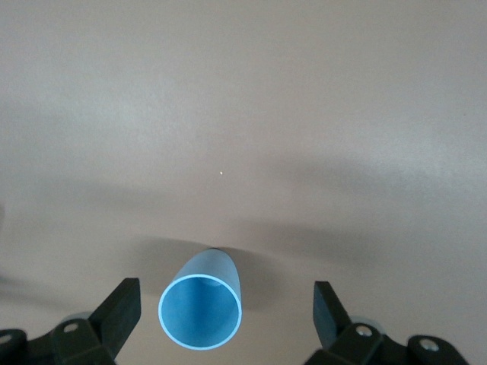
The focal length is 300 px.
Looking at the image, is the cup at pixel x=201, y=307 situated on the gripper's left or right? My answer: left.
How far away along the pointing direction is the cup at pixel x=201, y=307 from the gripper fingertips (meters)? About 0.172 m, forward only.
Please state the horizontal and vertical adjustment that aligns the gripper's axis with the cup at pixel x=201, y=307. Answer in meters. You'd move 0.042 m to the left and 0.096 m down.
